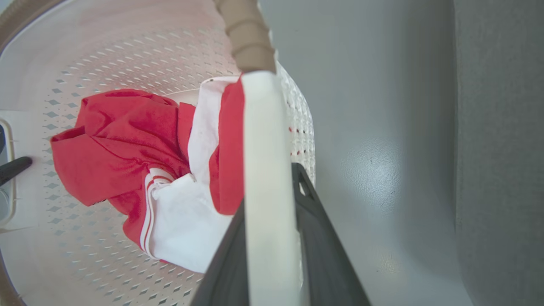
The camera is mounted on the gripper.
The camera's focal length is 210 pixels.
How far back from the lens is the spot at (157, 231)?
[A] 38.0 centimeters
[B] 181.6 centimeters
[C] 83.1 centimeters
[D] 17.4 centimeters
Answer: D
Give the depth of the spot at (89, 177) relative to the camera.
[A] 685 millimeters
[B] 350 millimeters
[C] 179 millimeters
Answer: C
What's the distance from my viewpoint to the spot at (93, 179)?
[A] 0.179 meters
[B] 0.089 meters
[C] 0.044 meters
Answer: A
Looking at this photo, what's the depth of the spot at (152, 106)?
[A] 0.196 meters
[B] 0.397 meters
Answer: A
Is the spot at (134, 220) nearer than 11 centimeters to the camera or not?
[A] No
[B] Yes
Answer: A
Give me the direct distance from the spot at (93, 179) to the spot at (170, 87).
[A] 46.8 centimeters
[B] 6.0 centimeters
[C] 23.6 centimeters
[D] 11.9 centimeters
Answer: D
